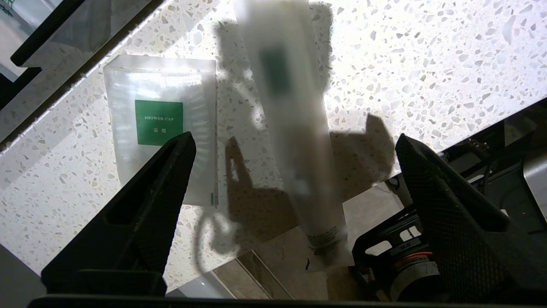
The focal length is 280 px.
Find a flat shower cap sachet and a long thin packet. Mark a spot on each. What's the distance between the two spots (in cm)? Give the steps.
Flat shower cap sachet: at (160, 123), depth ≈ 17.4 cm
Long thin packet: at (294, 140), depth ≈ 17.2 cm
Offset across the image ≈ 8.4 cm
Depth offset = 17.4 - 17.2 = 0.2 cm
Total distance = √(offset across the image² + depth offset²) = √(8.4² + 0.2²) = 8.4 cm
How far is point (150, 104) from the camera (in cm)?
17.1
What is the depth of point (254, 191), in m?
0.197
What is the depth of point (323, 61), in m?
0.161
